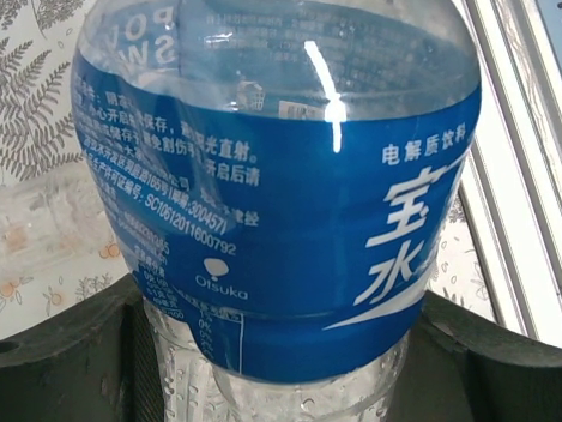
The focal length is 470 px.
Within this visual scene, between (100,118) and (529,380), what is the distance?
2.52 inches

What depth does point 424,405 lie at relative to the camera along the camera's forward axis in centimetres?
8.8

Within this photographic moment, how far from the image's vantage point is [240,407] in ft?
0.28

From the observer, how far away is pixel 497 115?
1.103 feet

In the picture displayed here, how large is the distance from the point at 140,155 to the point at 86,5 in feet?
1.19

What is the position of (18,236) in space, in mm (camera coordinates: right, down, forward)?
(-204, 20, 357)

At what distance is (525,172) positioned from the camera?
33.3cm

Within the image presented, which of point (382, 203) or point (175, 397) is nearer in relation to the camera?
point (382, 203)

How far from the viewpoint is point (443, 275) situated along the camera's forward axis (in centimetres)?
33.2

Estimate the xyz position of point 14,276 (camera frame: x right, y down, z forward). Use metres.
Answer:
(-0.205, 0.050, 0.356)

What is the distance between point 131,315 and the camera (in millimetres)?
101

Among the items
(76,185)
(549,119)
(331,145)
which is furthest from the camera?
(76,185)

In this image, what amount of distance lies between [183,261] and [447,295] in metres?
0.30

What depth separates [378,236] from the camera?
64 mm

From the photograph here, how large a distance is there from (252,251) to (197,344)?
0.03 metres

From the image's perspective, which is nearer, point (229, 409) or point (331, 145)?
point (331, 145)

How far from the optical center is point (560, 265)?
0.33m
